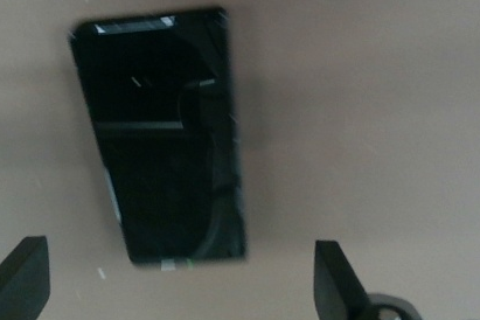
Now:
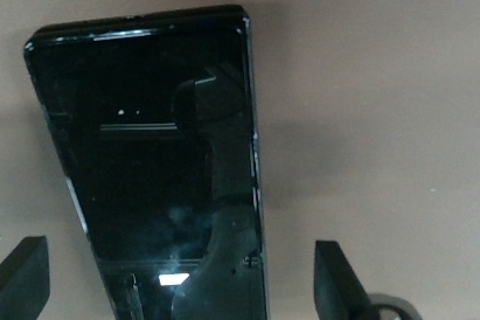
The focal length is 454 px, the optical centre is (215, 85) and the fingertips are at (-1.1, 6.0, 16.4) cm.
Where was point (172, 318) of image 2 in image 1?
[173, 254]
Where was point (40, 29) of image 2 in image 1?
[77, 21]
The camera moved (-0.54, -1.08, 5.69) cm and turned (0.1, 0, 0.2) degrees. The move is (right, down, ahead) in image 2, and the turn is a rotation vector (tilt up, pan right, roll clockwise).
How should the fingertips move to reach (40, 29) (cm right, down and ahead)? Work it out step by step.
Same point in image 1: (77, 21)
Lens distortion: small
Corrected for the turn = (77, 21) rotated by (-0.1, 0, -0.2) degrees = (77, 22)
Shift in x = 77 - 40 = 37 px
Pixels from centre = 77 - 215 = -138 px
Depth = (focal length * move right - pixels from centre * move ahead) / shift = (454 * (-0.54) - (-138) * 5.69) / 37 = (-245.16 - (-785.22)) / 37 = 540.06 / 37 = 14.6 cm
Right of the camera = (x - centre x) * depth / focal length = (40 - 215) * 14.6 / 454 = -5.6 cm
Down from the camera = (y - centre y) * depth / focal length = (29 - 85) * 14.6 / 454 = -1.8 cm
From the fingertips = (right, down, depth) - fingertips = (-5.6, -1.8, 14.6) - (-1.1, 6.0, 16.4) = (-4.5, -7.8, -1.8) cm
Between the fingers? no
